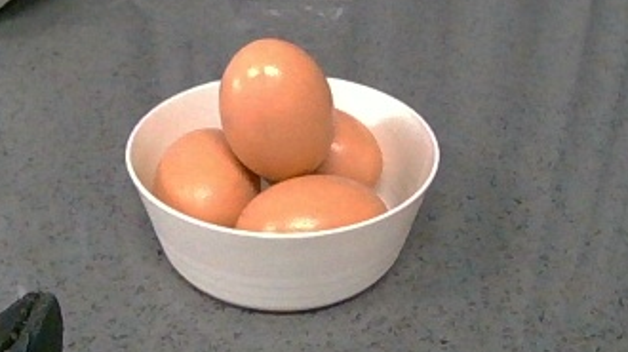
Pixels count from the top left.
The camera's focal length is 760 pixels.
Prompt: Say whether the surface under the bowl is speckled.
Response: Yes, it is speckled.

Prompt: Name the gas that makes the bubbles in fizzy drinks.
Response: Carbon dioxide

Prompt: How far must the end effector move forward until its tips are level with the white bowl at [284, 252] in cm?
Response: 12.4 cm

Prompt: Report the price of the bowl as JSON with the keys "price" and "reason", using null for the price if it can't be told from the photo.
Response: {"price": null, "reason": "The photo doesn't show what the bowl costs."}

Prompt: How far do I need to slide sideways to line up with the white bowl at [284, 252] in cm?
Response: left: 1.2 cm

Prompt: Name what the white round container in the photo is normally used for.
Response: Holding or serving food

